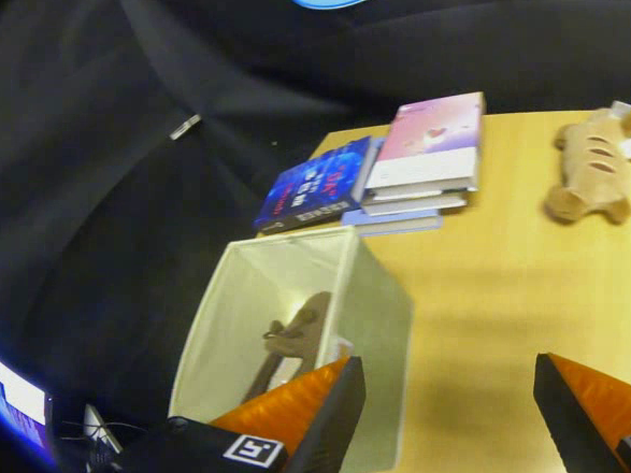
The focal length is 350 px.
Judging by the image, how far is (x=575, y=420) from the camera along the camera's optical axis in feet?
0.243

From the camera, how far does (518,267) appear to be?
1.296 feet

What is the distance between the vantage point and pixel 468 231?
480 millimetres

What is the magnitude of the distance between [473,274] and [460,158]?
188 millimetres

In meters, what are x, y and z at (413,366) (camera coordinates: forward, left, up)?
(0.400, -0.109, -0.185)

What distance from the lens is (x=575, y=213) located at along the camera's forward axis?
1.149 ft

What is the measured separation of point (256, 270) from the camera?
19.65 inches

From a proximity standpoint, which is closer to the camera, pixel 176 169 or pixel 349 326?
pixel 349 326

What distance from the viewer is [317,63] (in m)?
0.805

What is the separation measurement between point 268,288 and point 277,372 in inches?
5.30

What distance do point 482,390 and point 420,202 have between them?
0.311m

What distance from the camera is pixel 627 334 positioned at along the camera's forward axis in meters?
0.252

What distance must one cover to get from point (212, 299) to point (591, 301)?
460mm

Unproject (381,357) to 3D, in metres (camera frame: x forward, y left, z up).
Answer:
(0.352, -0.061, -0.147)

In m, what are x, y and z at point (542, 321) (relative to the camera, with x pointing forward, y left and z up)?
(0.330, -0.248, -0.118)

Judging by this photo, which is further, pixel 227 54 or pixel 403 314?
pixel 227 54

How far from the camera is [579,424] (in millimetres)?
70

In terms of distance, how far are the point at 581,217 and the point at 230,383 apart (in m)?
0.536

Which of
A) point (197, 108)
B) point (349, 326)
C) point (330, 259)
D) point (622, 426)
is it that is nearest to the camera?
point (622, 426)

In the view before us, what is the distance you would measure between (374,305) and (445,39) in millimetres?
617

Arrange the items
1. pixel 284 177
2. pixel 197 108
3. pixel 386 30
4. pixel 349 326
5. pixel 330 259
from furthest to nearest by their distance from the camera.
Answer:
pixel 197 108 → pixel 284 177 → pixel 386 30 → pixel 330 259 → pixel 349 326

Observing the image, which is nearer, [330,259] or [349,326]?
[349,326]

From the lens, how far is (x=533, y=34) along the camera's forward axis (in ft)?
1.548
